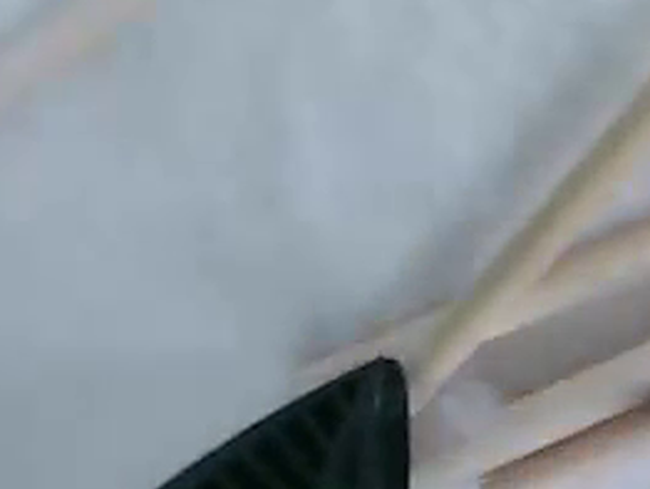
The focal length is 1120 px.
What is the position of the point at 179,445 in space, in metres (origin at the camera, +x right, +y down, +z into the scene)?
(-0.017, 0.024, 0.137)

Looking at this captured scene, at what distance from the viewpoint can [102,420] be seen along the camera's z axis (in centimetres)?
13.8

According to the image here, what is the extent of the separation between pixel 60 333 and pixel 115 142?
24 millimetres

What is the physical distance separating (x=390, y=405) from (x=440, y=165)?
0.027 m

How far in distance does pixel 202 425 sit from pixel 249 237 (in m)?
0.024

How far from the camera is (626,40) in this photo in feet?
0.382

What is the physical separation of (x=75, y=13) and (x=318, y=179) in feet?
0.103

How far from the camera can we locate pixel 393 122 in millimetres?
123

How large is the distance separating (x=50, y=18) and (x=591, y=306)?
6.7 centimetres

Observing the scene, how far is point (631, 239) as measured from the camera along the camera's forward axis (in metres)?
0.121

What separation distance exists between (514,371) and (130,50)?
5.6 centimetres

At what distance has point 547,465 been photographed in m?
0.130

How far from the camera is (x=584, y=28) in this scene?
117mm

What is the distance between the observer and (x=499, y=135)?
121 mm

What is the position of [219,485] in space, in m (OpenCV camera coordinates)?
(-0.010, 0.023, 0.110)

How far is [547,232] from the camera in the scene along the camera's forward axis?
121 millimetres

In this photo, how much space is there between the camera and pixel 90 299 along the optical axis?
13.4 cm

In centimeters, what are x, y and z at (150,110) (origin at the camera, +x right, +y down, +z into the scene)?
(-1.9, -1.5, 12.6)
